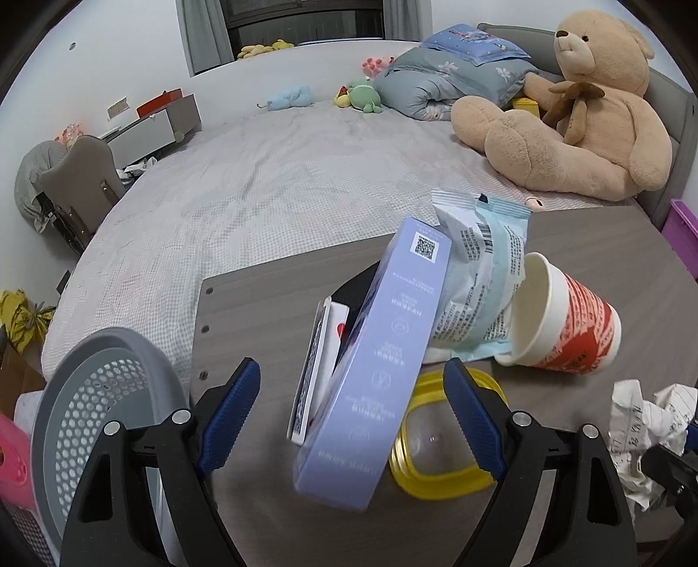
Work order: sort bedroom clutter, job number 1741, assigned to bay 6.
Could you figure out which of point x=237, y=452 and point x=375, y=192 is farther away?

point x=375, y=192

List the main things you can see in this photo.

There is a bed with a big teddy bear and pillows, a box, a paper cup, a yellow-rimmed container, a plastic packet, crumpled paper and a grey basket.

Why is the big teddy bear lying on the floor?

It isn't; it's sitting on the bed.

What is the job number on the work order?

The job number is 1741.

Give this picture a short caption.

Gripper over a cluttered bedroom surface

